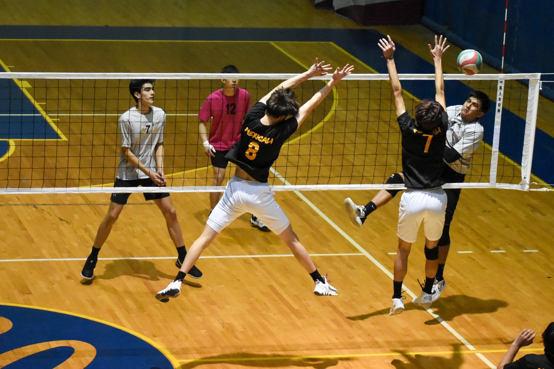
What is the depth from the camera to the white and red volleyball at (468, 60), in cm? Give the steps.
Opposite edges: (469, 49), (469, 75)
True span across the line of sight ≈ 27.9 cm
Span in the image = 75 - 49 = 26 px
Focal length ≈ 1540 px
Distance = focal length · true span / span in the image = 1540 · 27.9 / 26 = 1652.5 cm
